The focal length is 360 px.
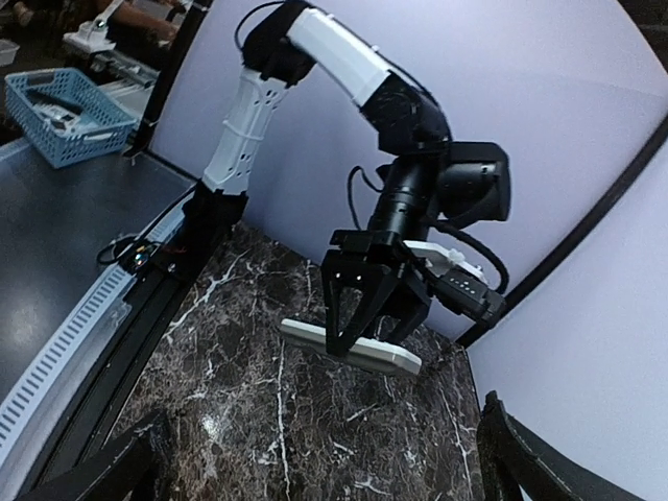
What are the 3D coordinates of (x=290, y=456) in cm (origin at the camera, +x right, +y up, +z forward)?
(-4.7, -28.5, 44.0)

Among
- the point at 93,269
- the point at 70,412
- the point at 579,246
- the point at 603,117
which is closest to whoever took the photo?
the point at 70,412

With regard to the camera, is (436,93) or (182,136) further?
(182,136)

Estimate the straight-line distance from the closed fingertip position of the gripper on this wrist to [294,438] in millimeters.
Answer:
432

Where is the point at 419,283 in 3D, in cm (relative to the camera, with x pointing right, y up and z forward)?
(8.2, -2.8, 30.0)

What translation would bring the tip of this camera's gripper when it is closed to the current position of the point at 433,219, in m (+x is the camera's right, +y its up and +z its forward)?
(0.098, 0.080, 0.218)

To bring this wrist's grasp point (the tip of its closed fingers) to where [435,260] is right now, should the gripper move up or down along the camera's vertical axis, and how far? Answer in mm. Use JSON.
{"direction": "up", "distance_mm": 45}

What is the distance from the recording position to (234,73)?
0.668 metres

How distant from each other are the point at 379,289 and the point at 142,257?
44.1 centimetres

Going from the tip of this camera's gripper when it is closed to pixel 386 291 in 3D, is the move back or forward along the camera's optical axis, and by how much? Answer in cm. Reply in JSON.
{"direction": "forward", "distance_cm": 17.3}

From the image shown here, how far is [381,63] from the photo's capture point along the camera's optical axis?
32.4 centimetres

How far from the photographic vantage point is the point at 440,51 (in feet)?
1.997

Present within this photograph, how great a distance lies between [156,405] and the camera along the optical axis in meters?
0.387

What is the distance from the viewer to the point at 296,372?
56.3cm

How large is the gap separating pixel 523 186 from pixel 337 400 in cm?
62.2

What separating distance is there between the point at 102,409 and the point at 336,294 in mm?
317

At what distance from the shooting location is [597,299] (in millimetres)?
636

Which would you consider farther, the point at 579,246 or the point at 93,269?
the point at 579,246

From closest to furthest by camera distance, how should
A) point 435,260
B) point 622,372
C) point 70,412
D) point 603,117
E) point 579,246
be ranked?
point 435,260 → point 70,412 → point 622,372 → point 603,117 → point 579,246

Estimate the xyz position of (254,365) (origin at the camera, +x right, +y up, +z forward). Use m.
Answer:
(-0.108, -0.176, 0.525)

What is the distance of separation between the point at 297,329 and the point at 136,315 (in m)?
0.296

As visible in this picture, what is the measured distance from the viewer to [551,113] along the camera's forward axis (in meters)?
0.639

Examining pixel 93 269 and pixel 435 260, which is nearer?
pixel 435 260

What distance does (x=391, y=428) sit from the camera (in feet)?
1.896

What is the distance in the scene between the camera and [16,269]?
1.224ft

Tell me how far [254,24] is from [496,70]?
500mm

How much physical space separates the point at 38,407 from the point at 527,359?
93.9 centimetres
